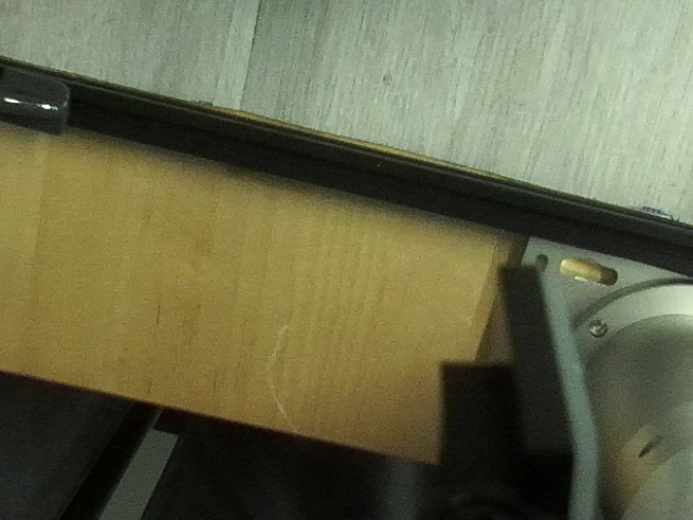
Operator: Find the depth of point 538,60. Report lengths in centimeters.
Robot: 54.1 centimeters
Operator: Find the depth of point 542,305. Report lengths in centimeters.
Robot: 13.1 centimeters
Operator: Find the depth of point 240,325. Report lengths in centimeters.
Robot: 59.0 centimeters
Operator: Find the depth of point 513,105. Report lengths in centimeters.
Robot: 54.8 centimeters
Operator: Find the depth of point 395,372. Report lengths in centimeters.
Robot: 59.0 centimeters
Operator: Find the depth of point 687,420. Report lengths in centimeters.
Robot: 42.5 centimeters
